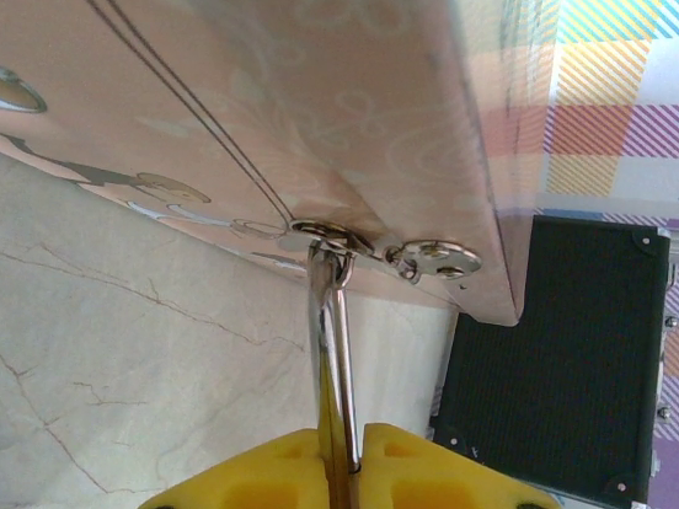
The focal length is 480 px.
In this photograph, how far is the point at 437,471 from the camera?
71mm

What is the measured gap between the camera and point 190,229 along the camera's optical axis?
0.128 meters

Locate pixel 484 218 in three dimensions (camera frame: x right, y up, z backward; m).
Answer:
(0.021, 0.005, -0.069)

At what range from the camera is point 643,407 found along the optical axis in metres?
0.461

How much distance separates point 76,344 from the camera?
10.9cm

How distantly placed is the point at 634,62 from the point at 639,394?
1.169ft

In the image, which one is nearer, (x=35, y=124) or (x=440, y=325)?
(x=35, y=124)

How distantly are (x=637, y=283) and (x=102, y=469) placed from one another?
0.535 meters

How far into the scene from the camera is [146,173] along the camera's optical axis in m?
0.084

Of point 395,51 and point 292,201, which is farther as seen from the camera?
point 292,201

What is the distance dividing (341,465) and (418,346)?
37.0cm

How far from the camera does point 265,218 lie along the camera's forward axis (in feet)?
0.312

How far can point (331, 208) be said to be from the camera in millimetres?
77

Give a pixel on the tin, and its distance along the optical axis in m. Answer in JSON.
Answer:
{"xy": [261, 96], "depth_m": 0.050}

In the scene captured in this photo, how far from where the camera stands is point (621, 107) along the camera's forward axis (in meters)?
0.584

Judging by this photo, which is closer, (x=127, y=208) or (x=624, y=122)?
(x=127, y=208)

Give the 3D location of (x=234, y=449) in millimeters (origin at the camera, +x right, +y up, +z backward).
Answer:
(-39, -72, -175)
